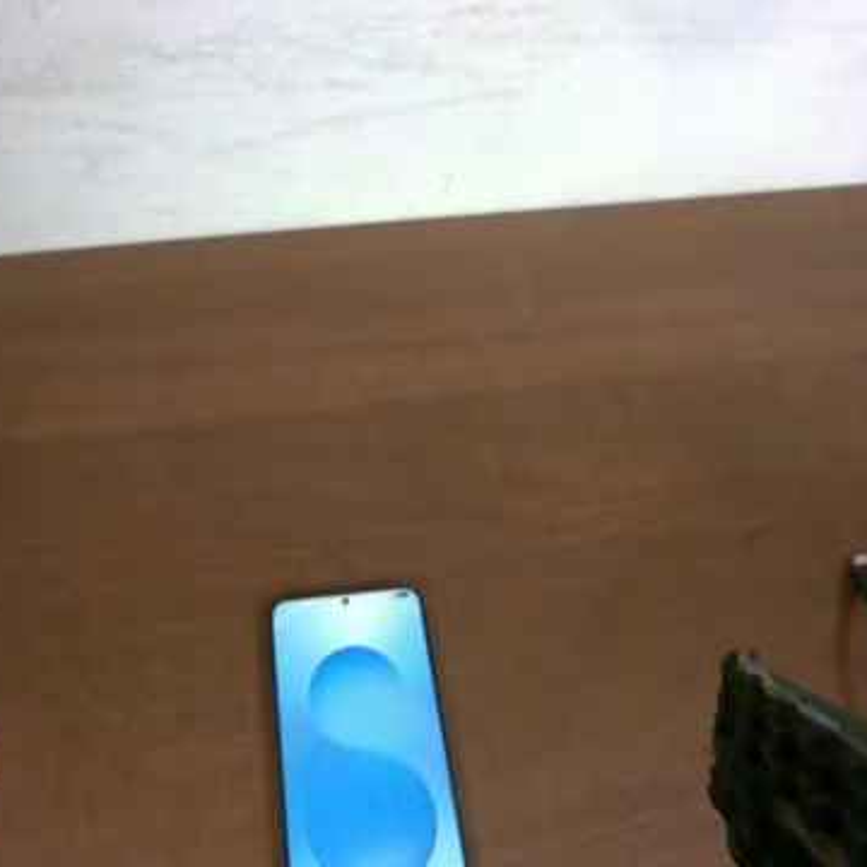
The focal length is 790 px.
Question: Along the viewing direction, how far away is the phone? Round it. Reply in plain English.
Answer: Approximately 0.36 m.

